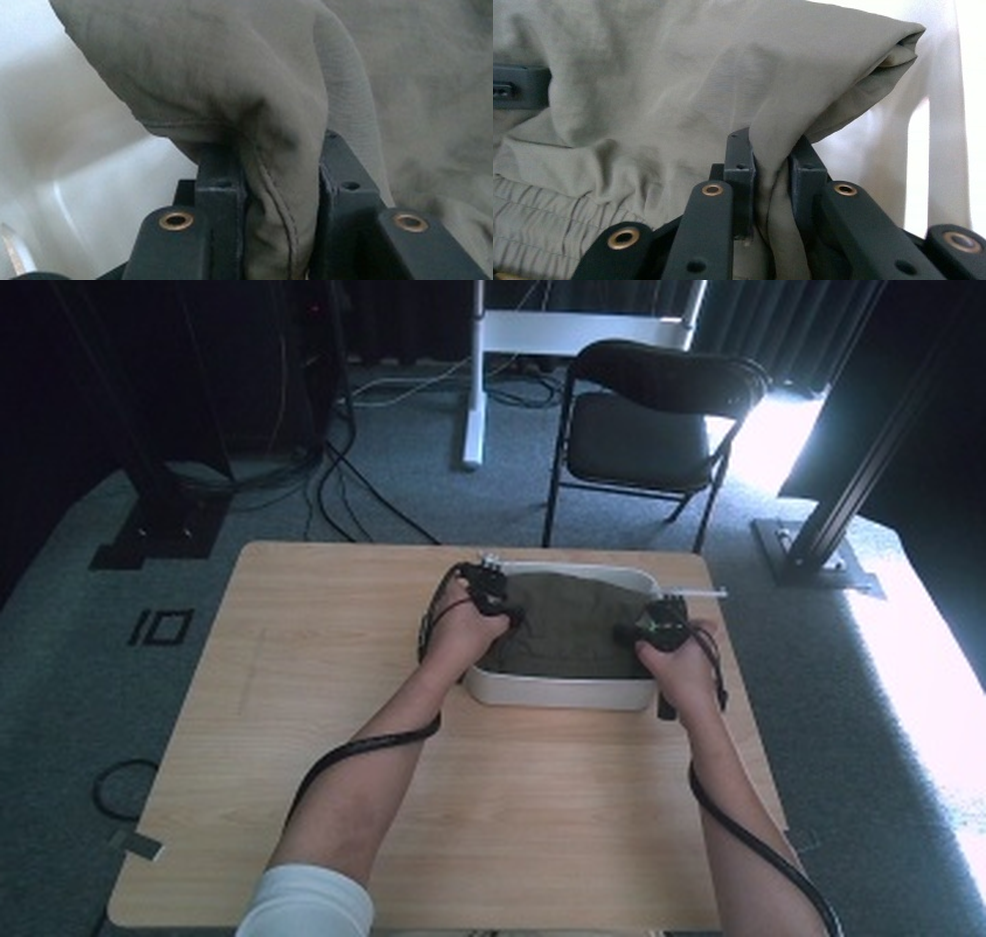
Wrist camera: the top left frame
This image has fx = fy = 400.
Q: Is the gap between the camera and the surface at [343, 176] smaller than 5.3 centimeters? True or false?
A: False.
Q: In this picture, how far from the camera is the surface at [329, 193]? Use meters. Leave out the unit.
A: 0.08
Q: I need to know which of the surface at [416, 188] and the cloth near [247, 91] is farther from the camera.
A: surface at [416, 188]
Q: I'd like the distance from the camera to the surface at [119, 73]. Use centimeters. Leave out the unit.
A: 8
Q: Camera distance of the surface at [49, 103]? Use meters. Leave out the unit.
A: 0.15
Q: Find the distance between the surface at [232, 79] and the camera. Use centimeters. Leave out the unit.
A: 8
